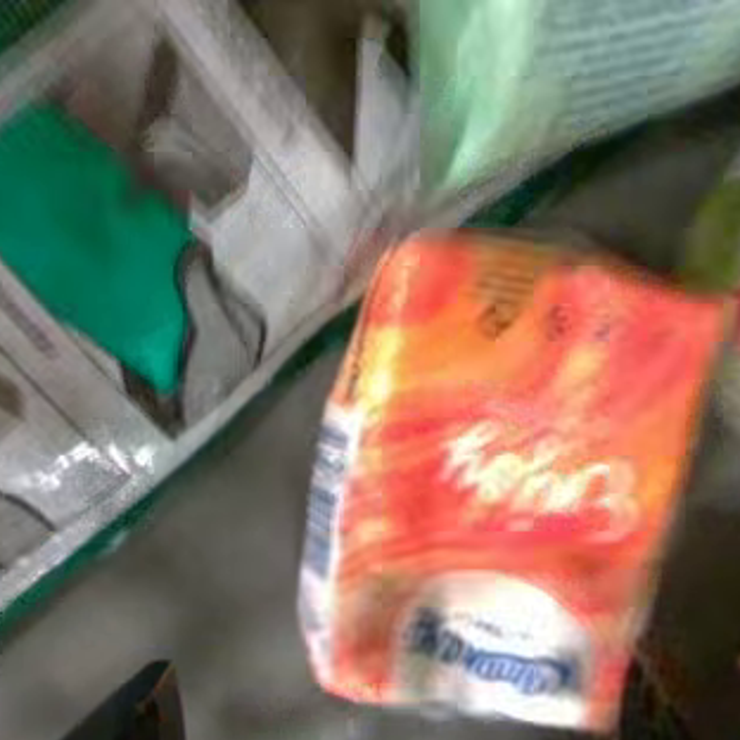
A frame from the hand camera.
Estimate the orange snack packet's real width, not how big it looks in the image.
Side to side, the width of the orange snack packet is about 5.5 cm.
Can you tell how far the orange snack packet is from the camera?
In camera coordinates, the orange snack packet has a depth of 11.6 cm.
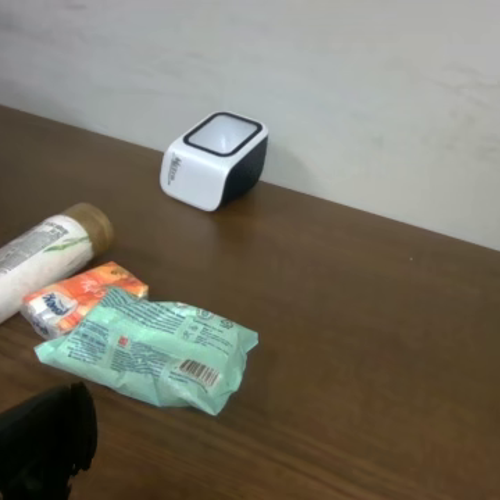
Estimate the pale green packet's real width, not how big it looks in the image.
Side to side, the width of the pale green packet is about 6.4 cm.
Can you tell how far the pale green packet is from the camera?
In camera coordinates, the pale green packet has a depth of 29.0 cm.
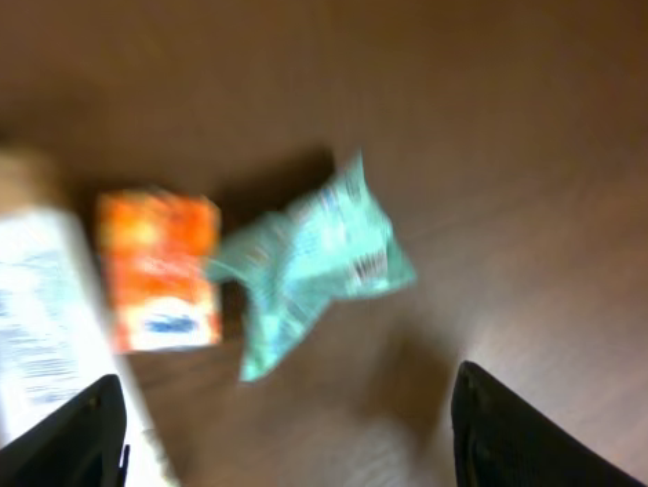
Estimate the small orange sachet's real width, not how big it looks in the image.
Side to side, the width of the small orange sachet is about 4.5 cm.
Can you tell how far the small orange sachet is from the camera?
In camera coordinates, the small orange sachet has a depth of 21.5 cm.
